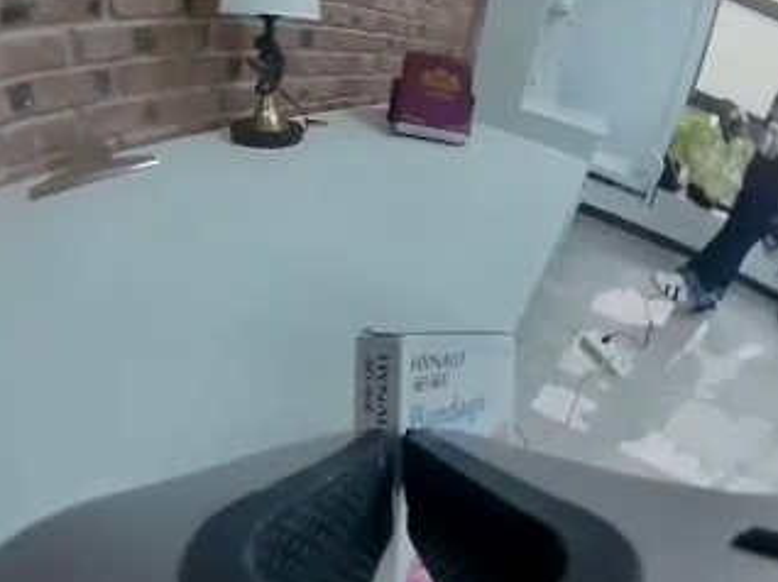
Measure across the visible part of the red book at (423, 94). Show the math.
Real span: about 18.0 cm
Opposite edges: (391, 89), (473, 103)
Apparent span = sqrt((473 - 391)^2 + (103 - 89)^2) = 83 px
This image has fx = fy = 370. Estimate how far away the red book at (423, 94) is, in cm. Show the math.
Depth = focal length * real span / apparent span = 370 * 18.0 / 83 = 80.2 cm
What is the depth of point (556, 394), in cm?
114.3
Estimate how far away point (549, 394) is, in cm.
113.8
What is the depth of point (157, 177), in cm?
44.7
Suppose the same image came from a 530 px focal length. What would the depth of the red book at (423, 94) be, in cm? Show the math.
Depth = focal length * real span / apparent span = 530 * 18.0 / 83 = 114.9 cm
